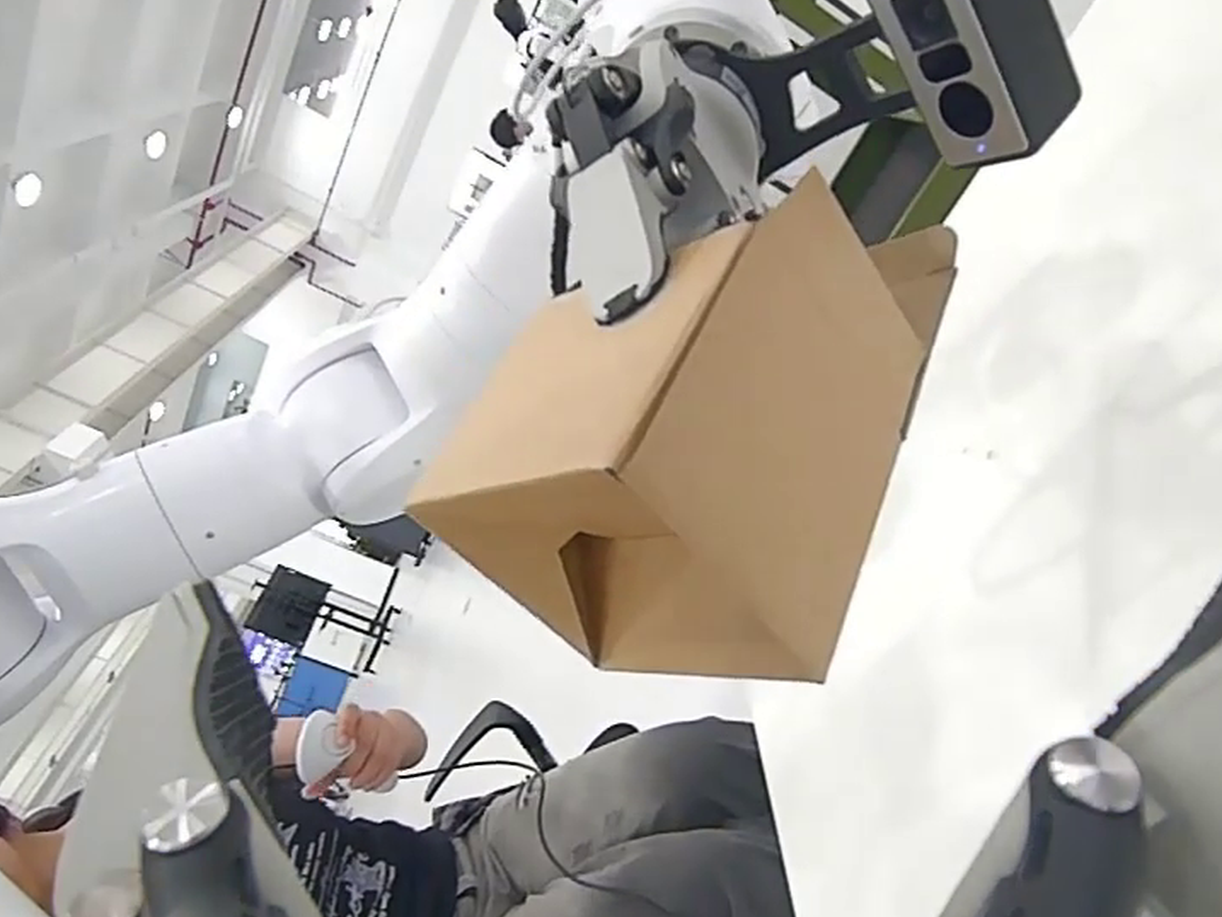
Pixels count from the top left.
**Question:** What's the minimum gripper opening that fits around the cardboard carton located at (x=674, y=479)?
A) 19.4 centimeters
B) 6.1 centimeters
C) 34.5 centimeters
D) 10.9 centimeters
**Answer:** D) 10.9 centimeters

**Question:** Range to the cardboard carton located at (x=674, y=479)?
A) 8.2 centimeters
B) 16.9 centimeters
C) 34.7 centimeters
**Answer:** B) 16.9 centimeters

